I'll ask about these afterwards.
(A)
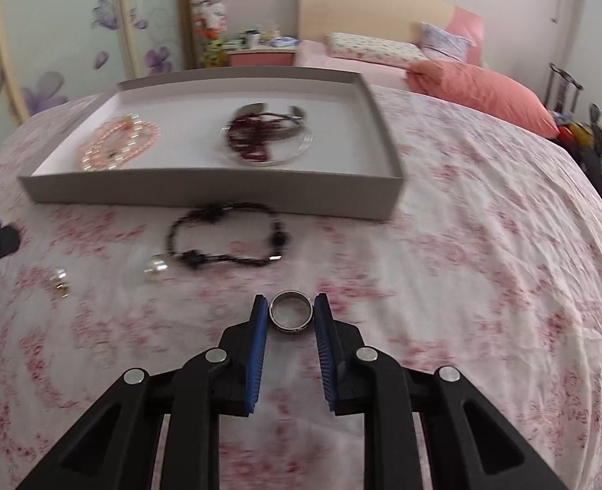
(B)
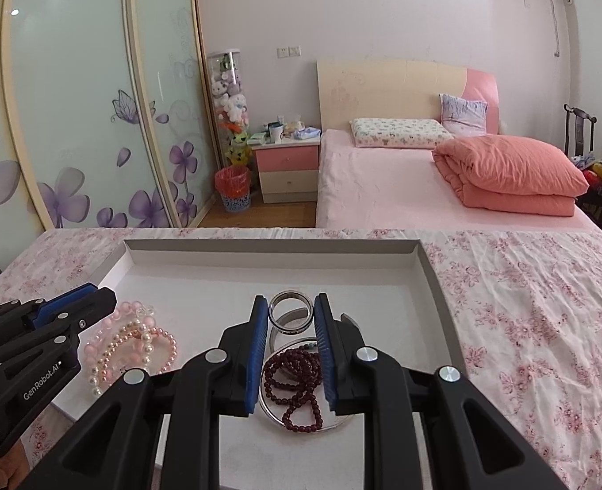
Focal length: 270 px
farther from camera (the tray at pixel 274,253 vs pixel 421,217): pixel 421,217
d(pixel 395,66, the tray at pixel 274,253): 1981 mm
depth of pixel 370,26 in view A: 1468 mm
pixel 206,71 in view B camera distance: 1725 mm
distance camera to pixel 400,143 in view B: 1484 mm
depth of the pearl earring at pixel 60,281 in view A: 123 mm
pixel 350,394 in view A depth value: 67 mm
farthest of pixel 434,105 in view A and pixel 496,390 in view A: pixel 434,105 in view A
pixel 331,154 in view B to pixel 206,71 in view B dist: 1250 mm
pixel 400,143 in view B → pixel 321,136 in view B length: 591 mm
